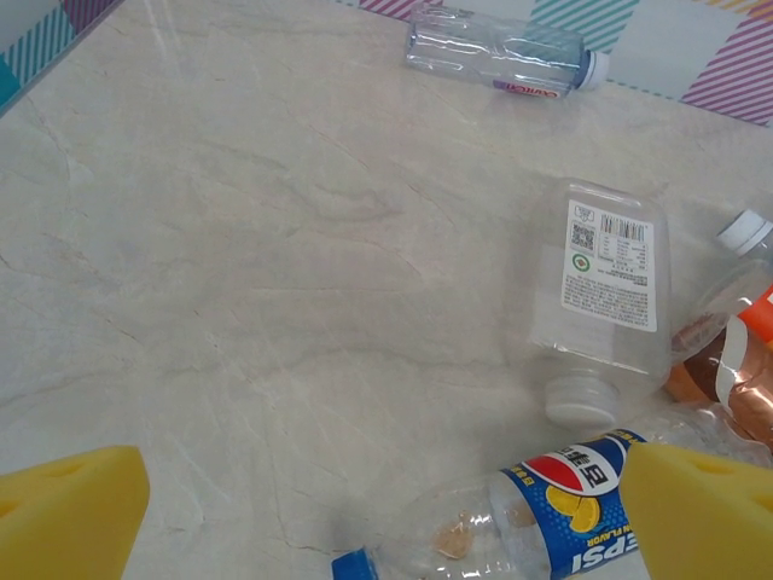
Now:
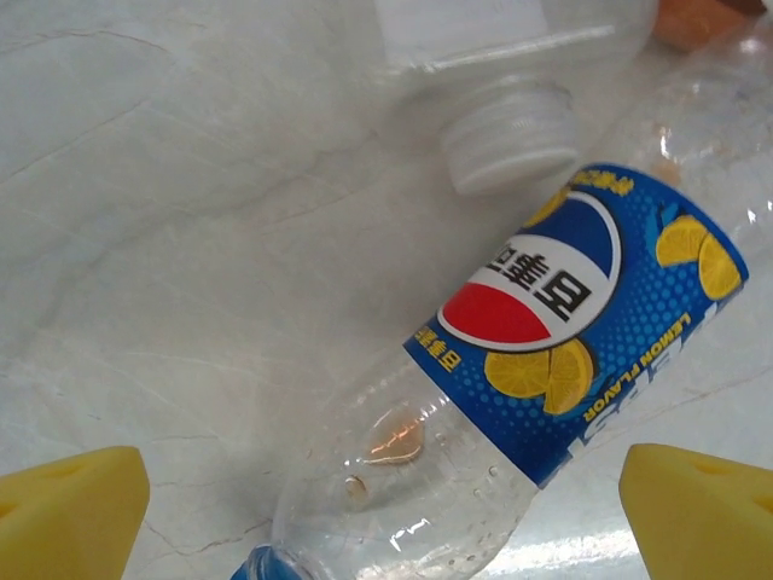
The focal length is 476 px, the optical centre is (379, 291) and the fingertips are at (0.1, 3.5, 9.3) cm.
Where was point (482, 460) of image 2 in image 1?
[530, 537]
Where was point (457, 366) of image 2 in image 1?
[531, 484]
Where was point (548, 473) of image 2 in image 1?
[559, 567]
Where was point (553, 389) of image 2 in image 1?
[577, 517]
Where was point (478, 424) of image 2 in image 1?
[536, 515]
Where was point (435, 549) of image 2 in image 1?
out of view
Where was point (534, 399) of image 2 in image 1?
[566, 517]
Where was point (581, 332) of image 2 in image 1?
[598, 496]
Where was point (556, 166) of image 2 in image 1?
[602, 423]
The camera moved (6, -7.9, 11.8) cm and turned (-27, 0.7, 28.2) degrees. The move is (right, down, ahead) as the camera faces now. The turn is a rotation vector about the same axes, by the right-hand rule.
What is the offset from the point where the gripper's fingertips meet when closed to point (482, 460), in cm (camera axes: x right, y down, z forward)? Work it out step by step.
In image 1: (530, 537)
Lens distortion: small
Corrected for the turn = (530, 537) rotated by (27, -0.7, -28.2) degrees = (550, 214)
Parallax in y = 214 - 460 = -246 px
Pixels from centre = 214 - 291 = -77 px
Depth = (focal length * move down - pixels from centre * move ahead) / parallax = (476 * (-7.9) - (-77) * 11.8) / (-246) = (-3760.4 - (-908.6)) / (-246) = -2851.8 / (-246) = 11.6 cm
Right of the camera = (x - centre x) * depth / focal length = (482 - 379) * 11.6 / 476 = 2.5 cm
Down from the camera = (y - centre y) * depth / focal length = (460 - 291) * 11.6 / 476 = 4.1 cm
Offset = (right, down, depth) - fingertips = (2.5, 4.1, 11.6) - (0.1, 3.5, 9.3) = (2.4, 0.6, 2.3) cm
Between the fingers? no
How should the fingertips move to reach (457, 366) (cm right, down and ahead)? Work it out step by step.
In image 1: (531, 484)
Lens distortion: small
Corrected for the turn = (531, 484) rotated by (27, -0.7, -28.2) degrees = (536, 170)
Parallax in y = 170 - 366 = -196 px
Pixels from centre = 170 - 291 = -121 px
Depth = (focal length * move down - pixels from centre * move ahead) / parallax = (476 * (-7.9) - (-121) * 11.8) / (-196) = (-3760.4 - (-1427.8)) / (-196) = -2332.6 / (-196) = 11.9 cm
Right of the camera = (x - centre x) * depth / focal length = (457 - 379) * 11.9 / 476 = 2.0 cm
Down from the camera = (y - centre y) * depth / focal length = (366 - 291) * 11.9 / 476 = 1.9 cm
Offset = (right, down, depth) - fingertips = (2.0, 1.9, 11.9) - (0.1, 3.5, 9.3) = (1.9, -1.6, 2.6) cm
Between the fingers? no
